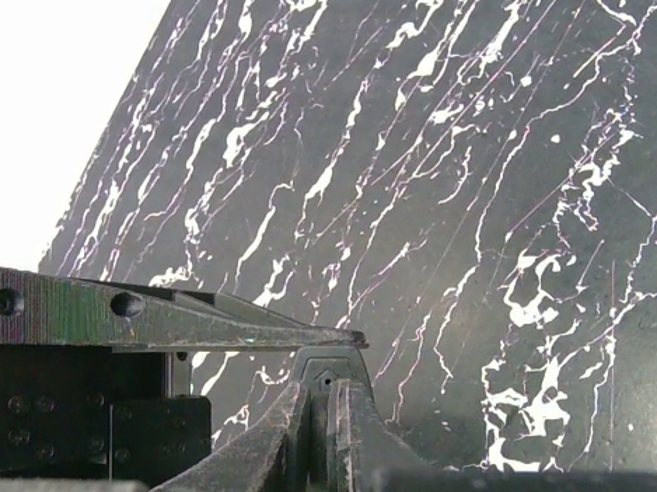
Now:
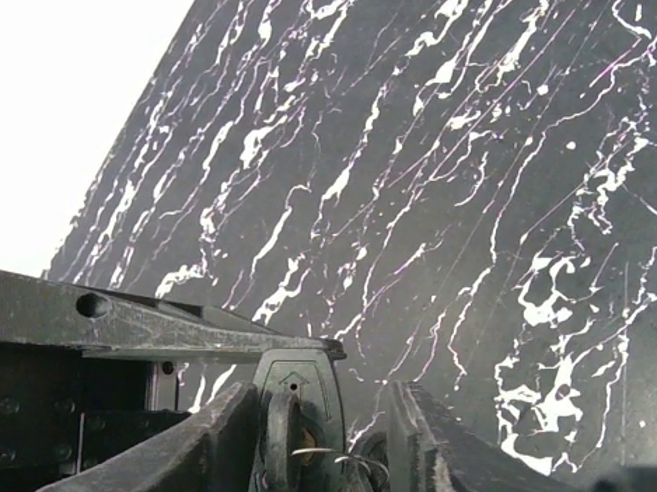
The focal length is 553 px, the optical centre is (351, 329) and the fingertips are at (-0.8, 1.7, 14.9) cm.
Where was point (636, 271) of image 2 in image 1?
[623, 269]
